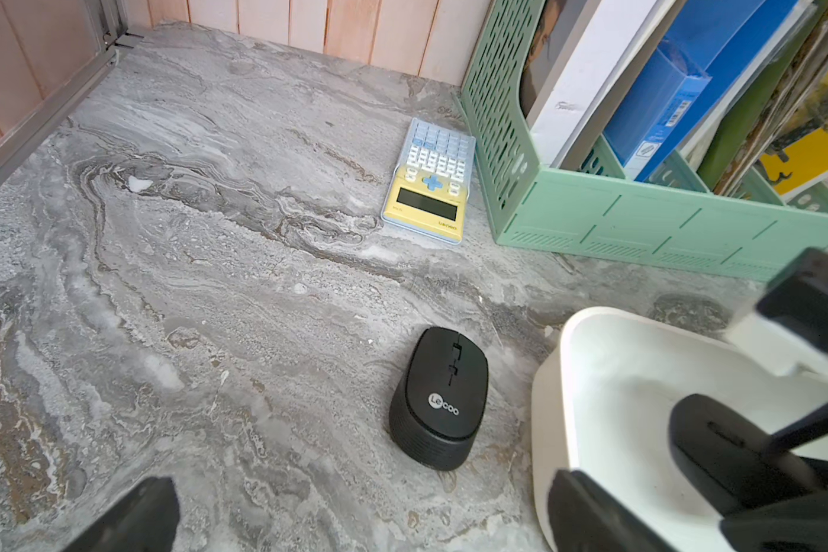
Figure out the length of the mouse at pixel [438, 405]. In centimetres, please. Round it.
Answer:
9 centimetres.
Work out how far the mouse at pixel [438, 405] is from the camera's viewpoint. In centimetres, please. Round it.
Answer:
25 centimetres.
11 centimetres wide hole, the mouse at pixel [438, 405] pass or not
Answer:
Yep.
